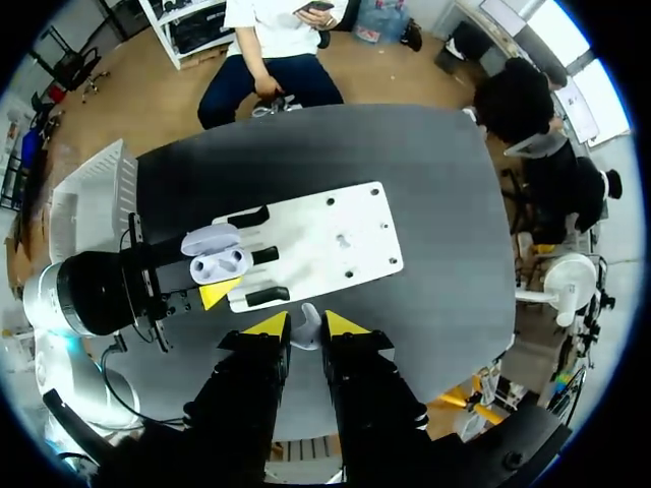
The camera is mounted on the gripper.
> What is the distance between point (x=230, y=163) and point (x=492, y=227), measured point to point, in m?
0.590 metres
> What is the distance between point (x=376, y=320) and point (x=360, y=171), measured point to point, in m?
0.266 metres
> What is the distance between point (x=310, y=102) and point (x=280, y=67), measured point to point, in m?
0.221 metres
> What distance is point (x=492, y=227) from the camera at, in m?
0.384 metres
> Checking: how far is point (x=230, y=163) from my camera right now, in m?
0.351 metres
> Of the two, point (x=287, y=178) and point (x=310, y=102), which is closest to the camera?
point (x=287, y=178)
